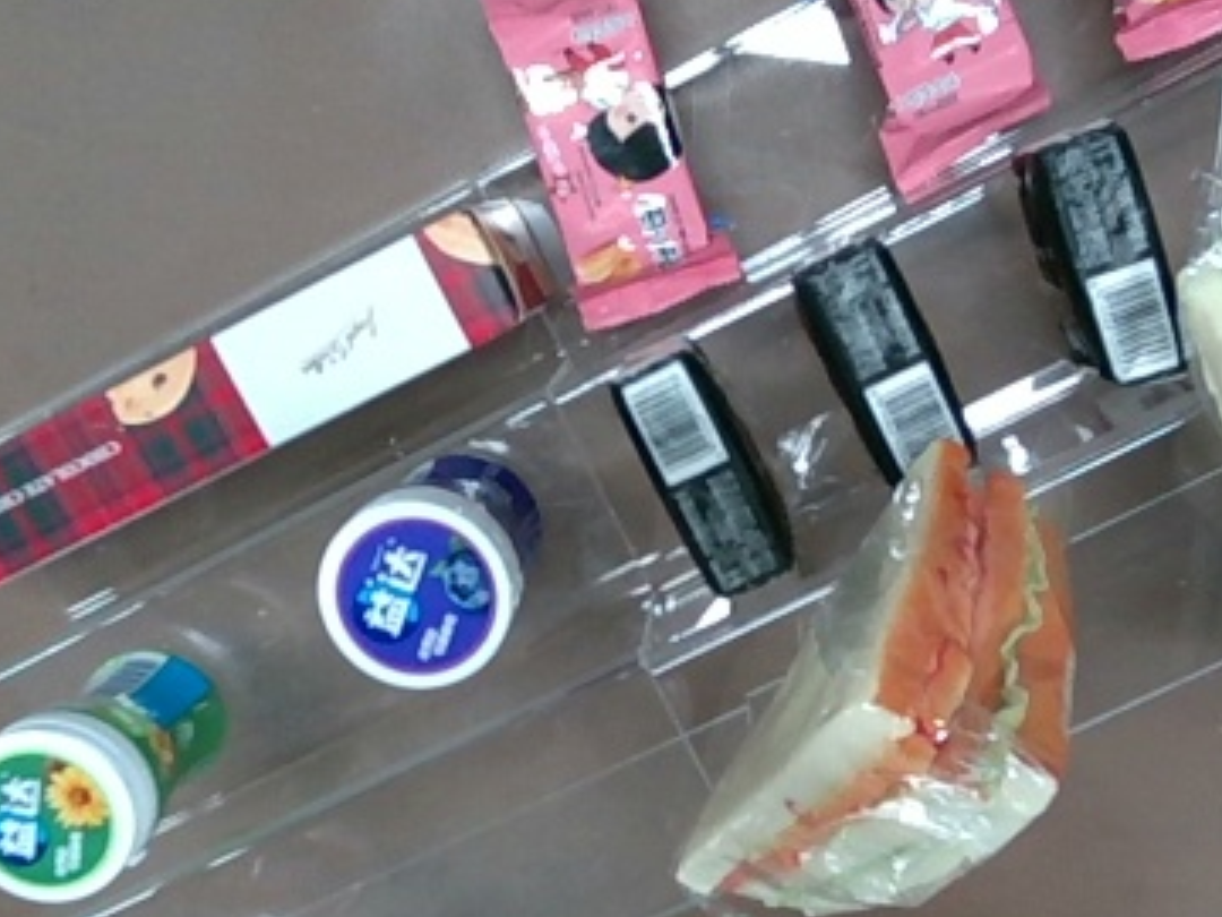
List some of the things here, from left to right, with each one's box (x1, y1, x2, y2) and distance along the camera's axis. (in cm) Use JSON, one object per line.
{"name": "blue labeled white bottle", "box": [319, 455, 543, 689], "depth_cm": 37.7}
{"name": "small black packet", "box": [611, 350, 794, 594], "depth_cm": 38.4}
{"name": "wrapped sandwich", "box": [679, 442, 1073, 917], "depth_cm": 28.0}
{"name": "small black packet", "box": [794, 241, 974, 486], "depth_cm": 37.2}
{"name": "small black packet", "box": [1018, 126, 1185, 384], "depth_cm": 36.2}

